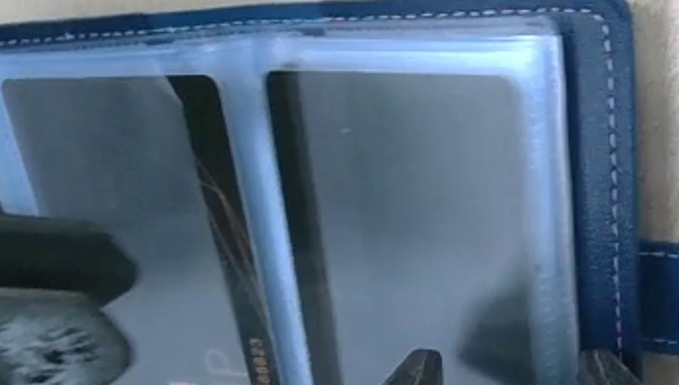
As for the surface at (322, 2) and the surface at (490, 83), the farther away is the surface at (322, 2).
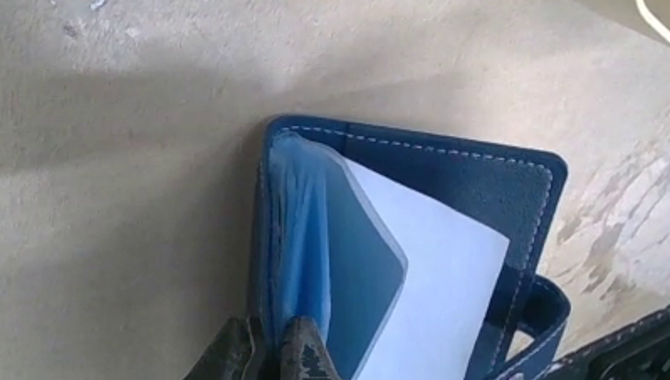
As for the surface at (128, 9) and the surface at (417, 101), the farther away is the surface at (417, 101).
